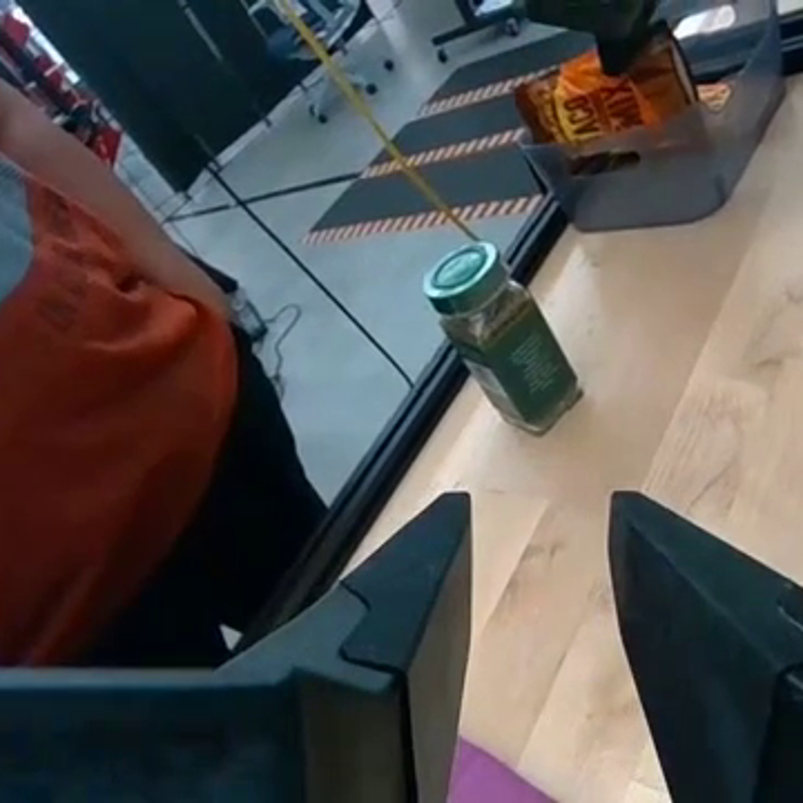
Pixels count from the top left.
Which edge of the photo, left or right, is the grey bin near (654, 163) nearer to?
Right.
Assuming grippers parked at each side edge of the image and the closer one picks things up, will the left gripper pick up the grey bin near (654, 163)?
No.
